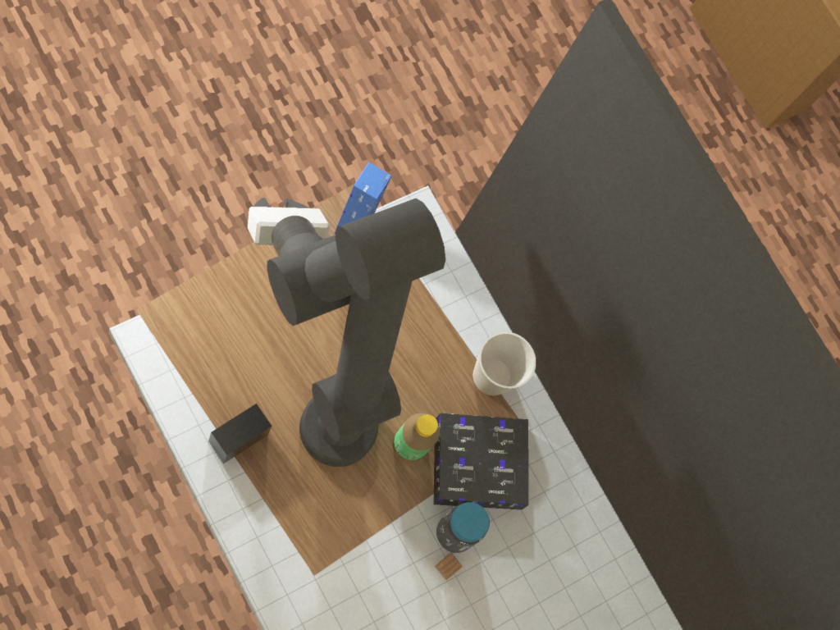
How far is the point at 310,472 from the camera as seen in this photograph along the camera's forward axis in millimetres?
2138

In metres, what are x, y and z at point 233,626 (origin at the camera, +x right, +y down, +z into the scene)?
(-0.354, 0.591, 2.731)

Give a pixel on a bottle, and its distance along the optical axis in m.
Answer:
(416, 437), 2.078 m

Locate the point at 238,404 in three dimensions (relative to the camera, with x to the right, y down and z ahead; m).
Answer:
(-0.271, 0.134, 2.147)

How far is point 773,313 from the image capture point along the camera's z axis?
190.6 cm

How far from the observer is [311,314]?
1.752 metres

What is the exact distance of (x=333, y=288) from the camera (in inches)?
66.89

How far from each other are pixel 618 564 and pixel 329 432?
51.4cm

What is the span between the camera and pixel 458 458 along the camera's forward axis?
7.053 feet

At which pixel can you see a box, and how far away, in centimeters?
(365,194), 209.2 centimeters

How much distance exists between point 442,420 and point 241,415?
30.3cm

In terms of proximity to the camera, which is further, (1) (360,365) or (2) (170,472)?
(2) (170,472)

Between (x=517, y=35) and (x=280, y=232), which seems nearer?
(x=280, y=232)

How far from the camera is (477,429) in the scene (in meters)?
2.170

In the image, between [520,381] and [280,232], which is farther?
[520,381]

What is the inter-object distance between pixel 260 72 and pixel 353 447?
4.065ft

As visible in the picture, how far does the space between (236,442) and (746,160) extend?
5.476 ft

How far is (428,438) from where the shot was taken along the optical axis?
2.078 meters

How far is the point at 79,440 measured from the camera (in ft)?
9.126
